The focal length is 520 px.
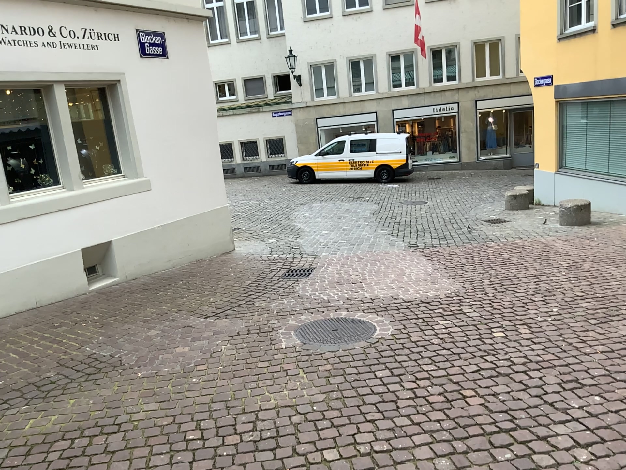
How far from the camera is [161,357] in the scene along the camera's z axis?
418 centimetres

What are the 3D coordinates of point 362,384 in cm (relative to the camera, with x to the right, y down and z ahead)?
(36, 98, 340)

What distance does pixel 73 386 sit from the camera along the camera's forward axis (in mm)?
3736

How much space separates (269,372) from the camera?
3.72 meters

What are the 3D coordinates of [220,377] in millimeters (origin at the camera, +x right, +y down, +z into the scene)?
(-625, 1011, 3703)

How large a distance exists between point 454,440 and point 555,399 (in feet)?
2.50

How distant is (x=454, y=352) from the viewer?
3.81m

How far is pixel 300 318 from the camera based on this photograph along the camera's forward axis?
4.89 m

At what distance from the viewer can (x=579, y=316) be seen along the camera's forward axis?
4.36m

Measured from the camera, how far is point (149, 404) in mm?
3363

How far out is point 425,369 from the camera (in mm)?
3545

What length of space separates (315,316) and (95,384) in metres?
2.02

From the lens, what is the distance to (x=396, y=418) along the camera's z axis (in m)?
2.92

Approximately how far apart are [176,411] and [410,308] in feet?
8.27

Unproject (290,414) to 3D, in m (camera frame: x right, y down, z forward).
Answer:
(-0.10, 1.06, 3.08)

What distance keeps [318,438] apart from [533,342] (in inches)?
77.7
